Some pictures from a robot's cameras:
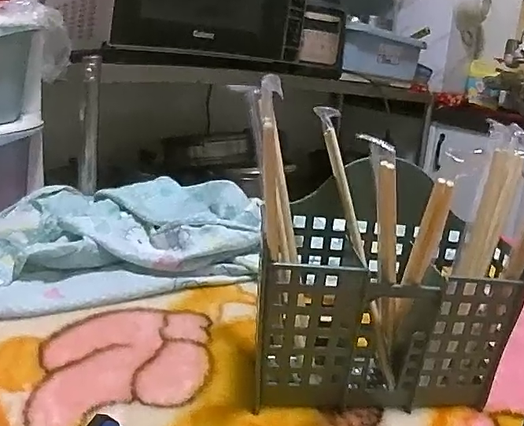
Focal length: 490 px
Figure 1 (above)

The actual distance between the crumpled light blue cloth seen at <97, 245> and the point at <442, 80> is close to 1649 mm.
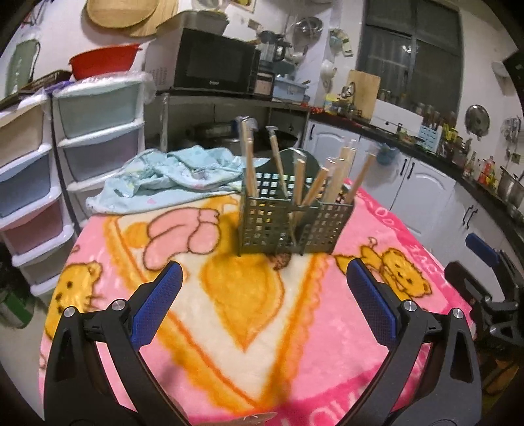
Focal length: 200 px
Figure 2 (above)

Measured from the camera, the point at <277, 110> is 1554 mm away.
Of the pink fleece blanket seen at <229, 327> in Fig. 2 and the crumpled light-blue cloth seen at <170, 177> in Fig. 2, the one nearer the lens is the pink fleece blanket.
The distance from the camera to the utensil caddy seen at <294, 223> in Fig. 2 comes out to 307 mm.
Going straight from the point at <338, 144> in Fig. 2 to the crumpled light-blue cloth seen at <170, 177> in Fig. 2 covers 1317 mm.
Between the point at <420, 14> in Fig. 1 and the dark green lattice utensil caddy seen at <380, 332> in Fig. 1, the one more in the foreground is the dark green lattice utensil caddy seen at <380, 332> in Fig. 1.
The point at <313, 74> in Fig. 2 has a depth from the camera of 1509 mm.
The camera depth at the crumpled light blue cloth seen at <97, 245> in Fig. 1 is 480 mm.
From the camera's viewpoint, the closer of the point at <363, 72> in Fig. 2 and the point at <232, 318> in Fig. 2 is the point at <232, 318> in Fig. 2.
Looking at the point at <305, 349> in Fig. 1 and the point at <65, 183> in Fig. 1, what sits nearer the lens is the point at <305, 349> in Fig. 1.
